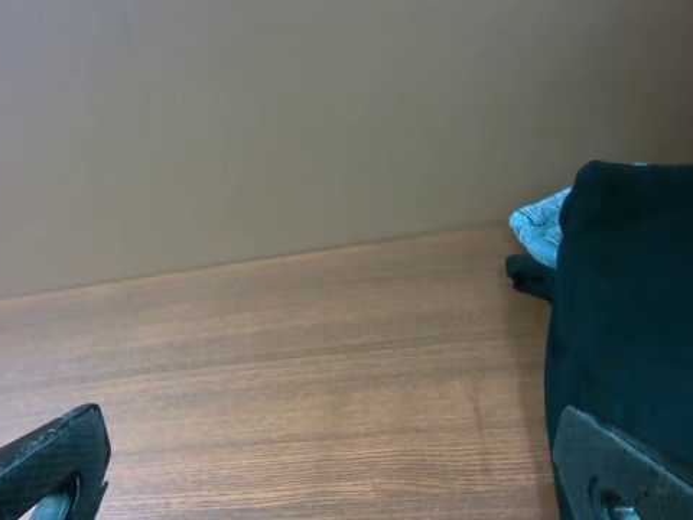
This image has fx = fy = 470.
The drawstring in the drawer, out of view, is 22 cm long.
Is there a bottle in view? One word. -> No
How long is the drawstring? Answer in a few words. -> 22 cm
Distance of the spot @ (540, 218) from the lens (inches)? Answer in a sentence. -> The depth is 21.4 inches.
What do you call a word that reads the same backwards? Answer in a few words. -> a palindrome
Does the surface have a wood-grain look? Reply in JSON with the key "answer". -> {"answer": "yes"}
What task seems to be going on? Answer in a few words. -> handling or folding clothes
